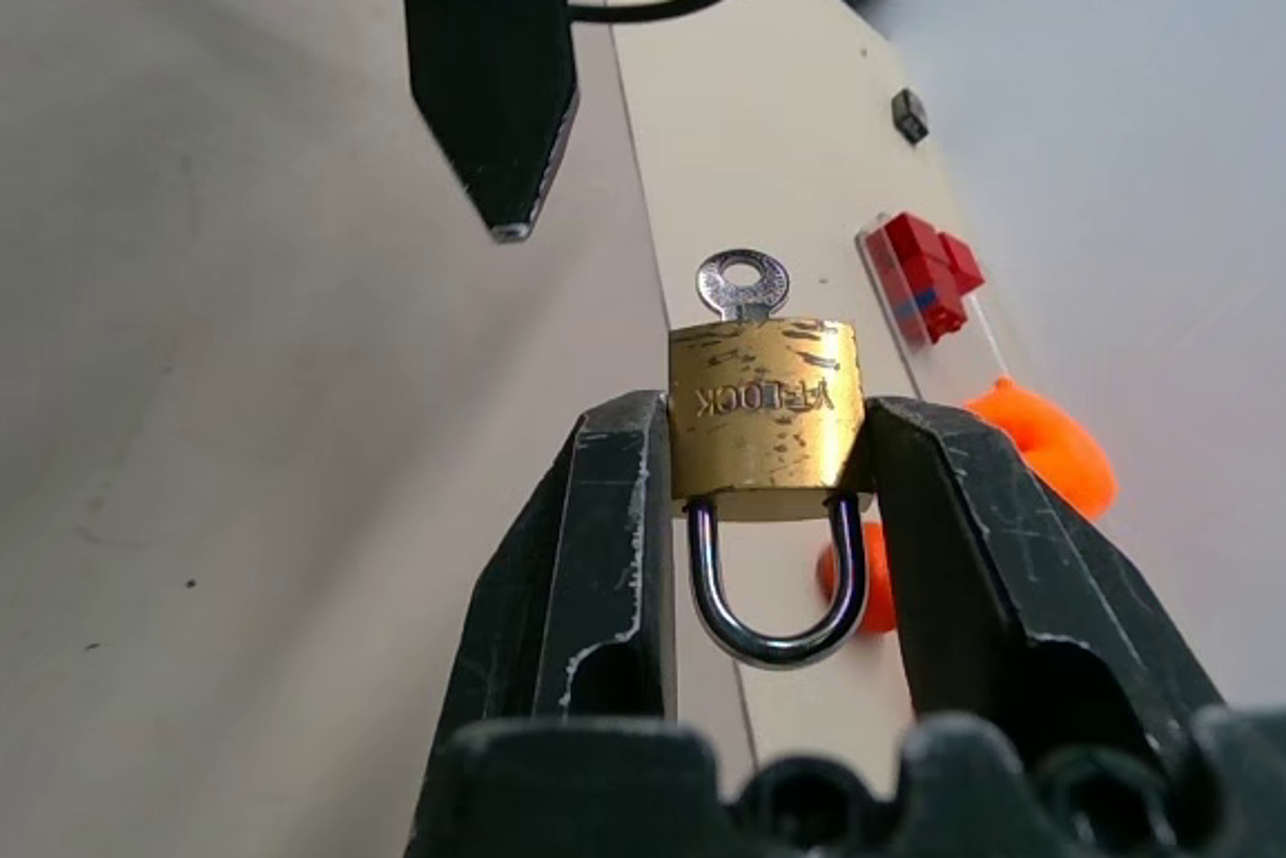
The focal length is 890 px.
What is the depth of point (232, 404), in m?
0.203
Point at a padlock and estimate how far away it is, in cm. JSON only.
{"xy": [765, 391], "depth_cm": 10.6}
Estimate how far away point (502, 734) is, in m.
0.058
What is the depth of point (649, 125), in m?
0.416
